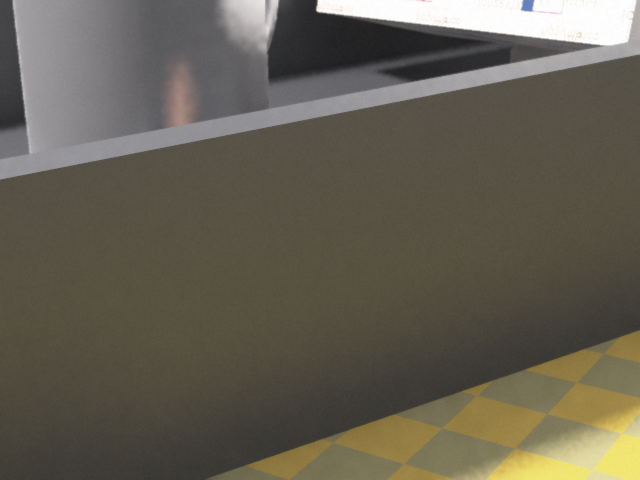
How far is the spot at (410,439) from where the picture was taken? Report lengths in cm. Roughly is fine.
29

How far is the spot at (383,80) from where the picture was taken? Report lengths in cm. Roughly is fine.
58

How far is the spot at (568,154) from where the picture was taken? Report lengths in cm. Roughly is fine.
30

